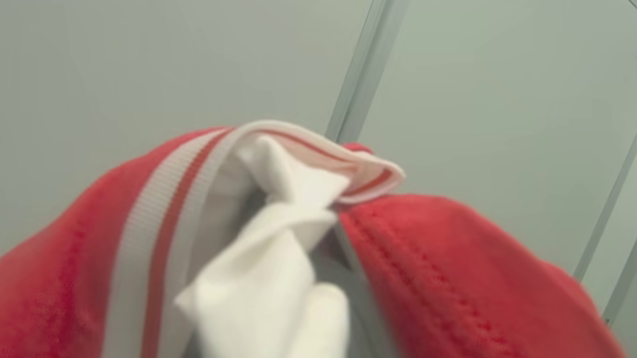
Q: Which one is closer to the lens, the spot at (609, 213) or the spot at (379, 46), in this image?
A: the spot at (379, 46)
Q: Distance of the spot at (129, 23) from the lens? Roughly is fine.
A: 55 cm
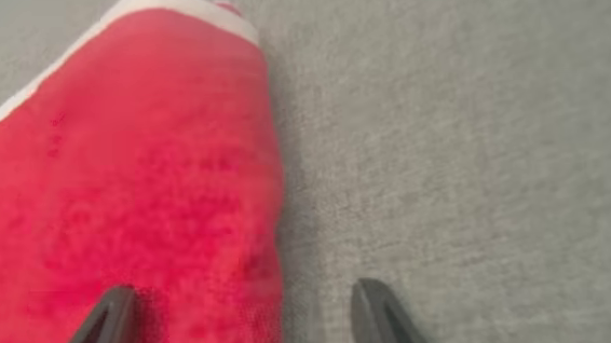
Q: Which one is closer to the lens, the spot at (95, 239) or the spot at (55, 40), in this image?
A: the spot at (95, 239)
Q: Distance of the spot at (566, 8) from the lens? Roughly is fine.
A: 10 cm
